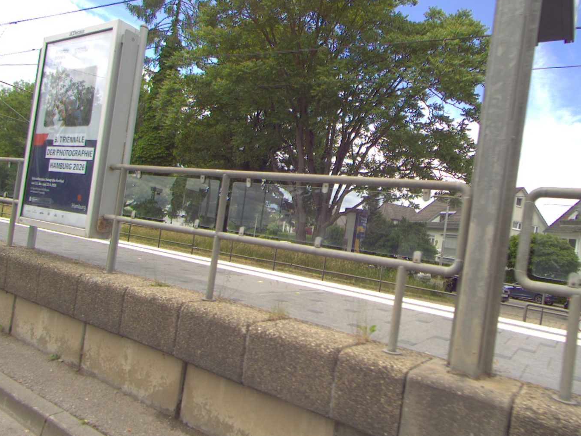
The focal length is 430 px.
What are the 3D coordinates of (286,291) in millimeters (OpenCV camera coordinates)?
(-31, 684, 4070)

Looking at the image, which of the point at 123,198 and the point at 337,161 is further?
the point at 337,161

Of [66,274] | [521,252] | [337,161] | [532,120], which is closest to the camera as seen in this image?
[521,252]

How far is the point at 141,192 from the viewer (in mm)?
28005

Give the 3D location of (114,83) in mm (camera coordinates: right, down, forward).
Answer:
(-1522, -1126, 3911)

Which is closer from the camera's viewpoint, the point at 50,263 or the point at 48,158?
the point at 50,263

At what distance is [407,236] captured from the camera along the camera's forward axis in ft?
61.2

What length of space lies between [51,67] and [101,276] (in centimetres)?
222

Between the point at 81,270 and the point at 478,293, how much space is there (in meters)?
3.32

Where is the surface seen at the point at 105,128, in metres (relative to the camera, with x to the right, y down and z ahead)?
(-1.60, -0.74, 3.89)

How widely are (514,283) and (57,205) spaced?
3971mm

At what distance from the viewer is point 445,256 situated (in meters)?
48.3

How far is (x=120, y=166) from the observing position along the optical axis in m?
3.81

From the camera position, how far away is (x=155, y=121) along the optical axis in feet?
78.9

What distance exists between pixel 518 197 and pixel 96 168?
3.31 meters

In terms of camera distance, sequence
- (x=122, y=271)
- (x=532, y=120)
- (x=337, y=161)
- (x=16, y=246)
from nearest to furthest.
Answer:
(x=532, y=120) → (x=122, y=271) → (x=16, y=246) → (x=337, y=161)

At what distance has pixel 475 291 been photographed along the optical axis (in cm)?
195

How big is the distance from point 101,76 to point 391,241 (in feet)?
52.8

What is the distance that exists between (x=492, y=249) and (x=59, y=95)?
421cm

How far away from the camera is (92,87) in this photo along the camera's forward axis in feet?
13.2

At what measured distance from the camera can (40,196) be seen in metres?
4.38

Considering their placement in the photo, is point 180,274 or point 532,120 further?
point 180,274

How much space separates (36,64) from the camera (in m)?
4.68
